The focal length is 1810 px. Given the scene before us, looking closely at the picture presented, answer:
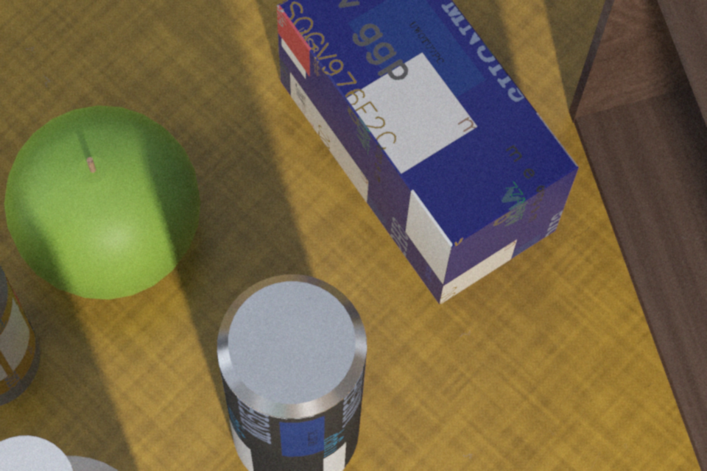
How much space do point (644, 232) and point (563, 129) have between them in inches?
2.38

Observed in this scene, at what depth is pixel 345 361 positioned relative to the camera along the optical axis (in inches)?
24.96

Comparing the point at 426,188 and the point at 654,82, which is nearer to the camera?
the point at 426,188

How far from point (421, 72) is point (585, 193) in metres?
0.11

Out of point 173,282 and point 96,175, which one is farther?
point 173,282

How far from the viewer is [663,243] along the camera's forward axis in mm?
788

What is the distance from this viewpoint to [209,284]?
30.84 inches

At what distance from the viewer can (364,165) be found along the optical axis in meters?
0.76

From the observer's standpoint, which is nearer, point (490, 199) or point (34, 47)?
point (490, 199)

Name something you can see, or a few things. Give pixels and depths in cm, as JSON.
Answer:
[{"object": "box", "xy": [426, 131], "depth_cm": 72.6}]

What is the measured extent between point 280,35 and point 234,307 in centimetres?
16.8

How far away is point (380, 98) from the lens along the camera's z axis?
2.396 feet

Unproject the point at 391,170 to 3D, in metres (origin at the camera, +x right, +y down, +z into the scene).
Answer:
(0.015, -0.026, 0.727)

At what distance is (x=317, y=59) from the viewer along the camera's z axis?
0.74 m

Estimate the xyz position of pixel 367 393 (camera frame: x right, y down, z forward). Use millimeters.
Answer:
(6, 67, 768)

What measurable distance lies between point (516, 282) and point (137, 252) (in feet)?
0.56

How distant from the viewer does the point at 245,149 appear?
80.5 centimetres

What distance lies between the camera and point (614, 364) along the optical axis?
775mm
